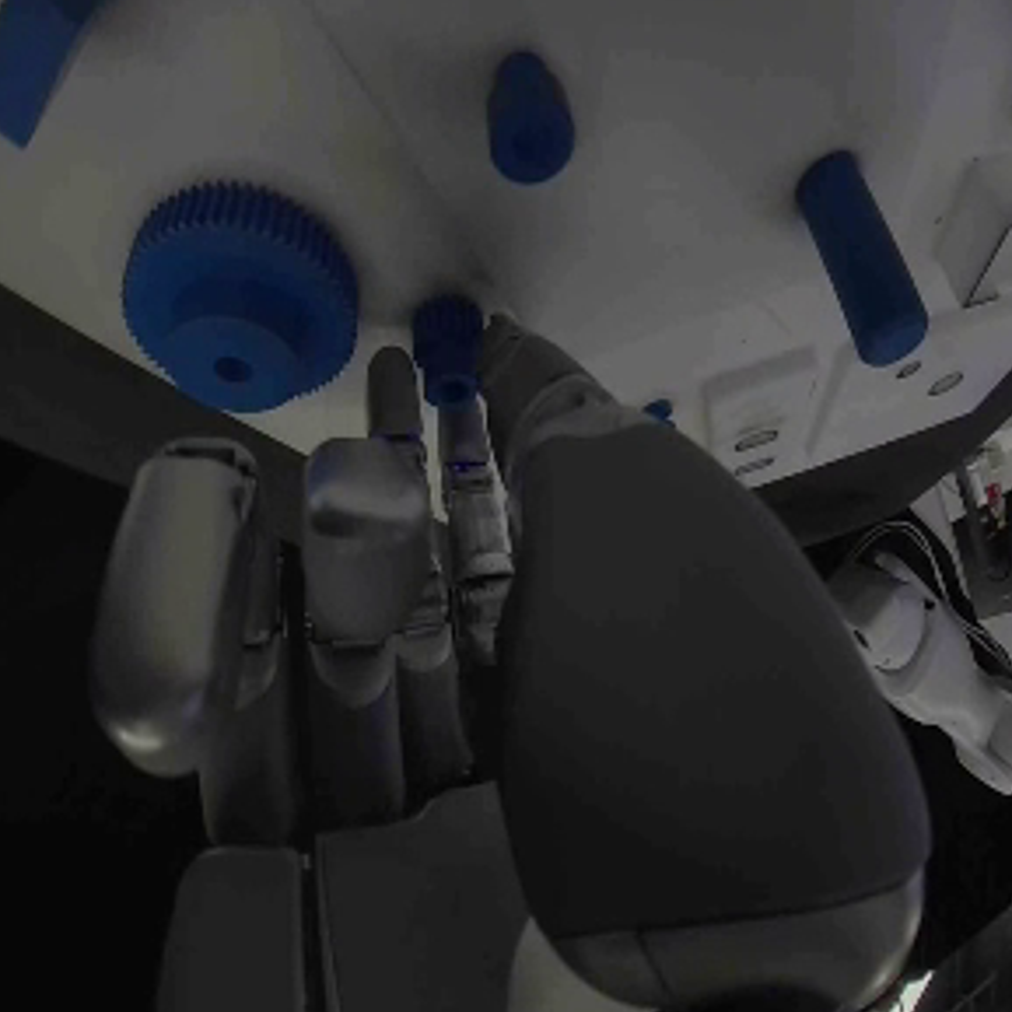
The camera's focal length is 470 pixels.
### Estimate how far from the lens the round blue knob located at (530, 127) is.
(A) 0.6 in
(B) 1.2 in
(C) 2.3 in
(C)

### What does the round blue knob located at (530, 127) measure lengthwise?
0.7 in

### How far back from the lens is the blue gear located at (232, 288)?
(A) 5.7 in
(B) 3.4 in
(B)

